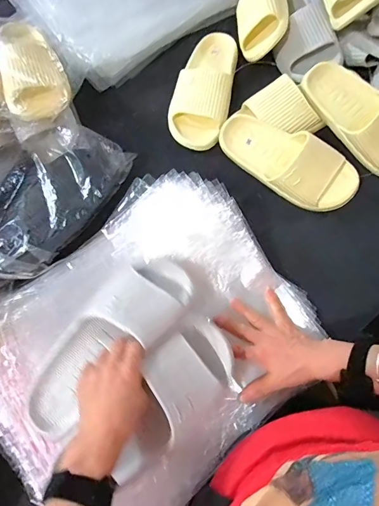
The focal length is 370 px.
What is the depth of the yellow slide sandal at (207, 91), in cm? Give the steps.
Opposite edges: (223, 32), (187, 148)
True span ≈ 23.1 cm
Span in pixels = √((223 - 187)² + (148 - 32)²) = 121 px
Depth = focal length × true span / span in pixels = 370 × 23.1 / 121 = 70.6 cm
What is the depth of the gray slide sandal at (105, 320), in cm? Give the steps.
Opposite edges: (177, 263), (31, 420)
True span ≈ 27.3 cm
Span in pixels = √((177 - 31)² + (420 - 263)²) = 214 px
Depth = focal length × true span / span in pixels = 370 × 27.3 / 214 = 47.2 cm
